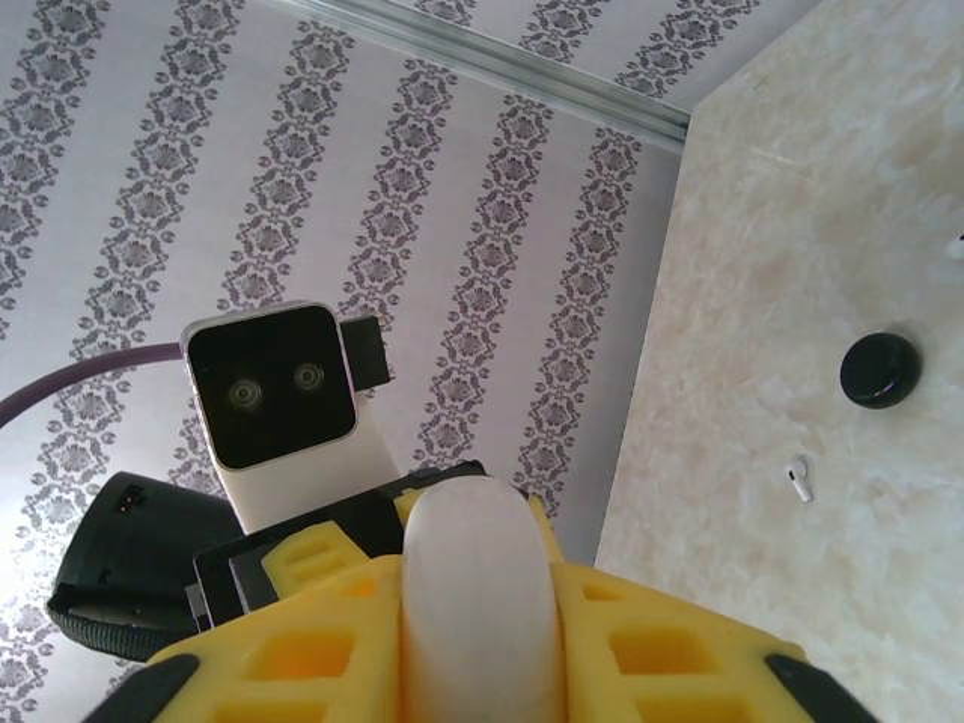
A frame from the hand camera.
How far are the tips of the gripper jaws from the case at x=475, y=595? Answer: I estimate 2.2 centimeters.
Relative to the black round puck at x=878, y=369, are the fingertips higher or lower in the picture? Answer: In the picture, the fingertips appear lower than the black round puck at x=878, y=369.
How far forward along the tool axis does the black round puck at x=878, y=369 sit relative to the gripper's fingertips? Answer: 26.0 centimeters in the pointing direction.
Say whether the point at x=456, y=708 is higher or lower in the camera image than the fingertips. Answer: In the camera image, the point at x=456, y=708 appears lower than the fingertips.
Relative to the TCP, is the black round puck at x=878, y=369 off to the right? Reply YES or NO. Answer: YES
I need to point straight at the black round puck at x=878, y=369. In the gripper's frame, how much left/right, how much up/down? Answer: The gripper should go 24.8 centimeters right and 8.8 centimeters down.
